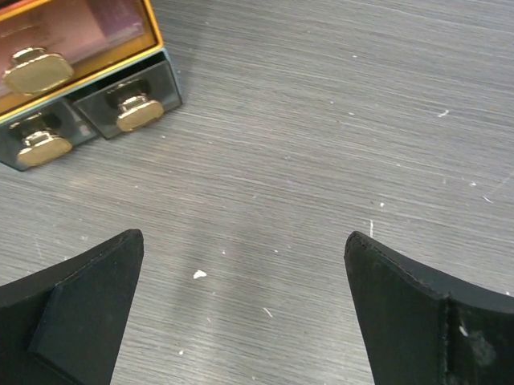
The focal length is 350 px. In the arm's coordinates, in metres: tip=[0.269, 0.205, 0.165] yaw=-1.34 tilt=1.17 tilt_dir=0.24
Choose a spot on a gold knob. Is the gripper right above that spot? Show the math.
Gold knob: pixel (40, 71)
Spot straight below the gripper: (248, 270)
Offset right in the image ≈ -0.124 m
Offset up in the image ≈ 0.109 m
Image right, in the arm's axes = (cos(yaw), sin(yaw)) = (cos(-1.34), sin(-1.34)) = (0.229, -0.973)
Image up, in the arm's axes = (-sin(yaw), cos(yaw)) = (0.973, 0.229)
Move = offset right × image right + offset up × image up = -0.124 × (0.229, -0.973) + 0.109 × (0.973, 0.229) = (0.078, 0.146) m
Target = tip + move = (0.269, 0.205) + (0.078, 0.146) = (0.347, 0.351) m
Length of the move = √(0.078² + 0.146²) = 0.166 m
Lined up (within 0.02 m)? 0.166 ≥ 0.02, so no
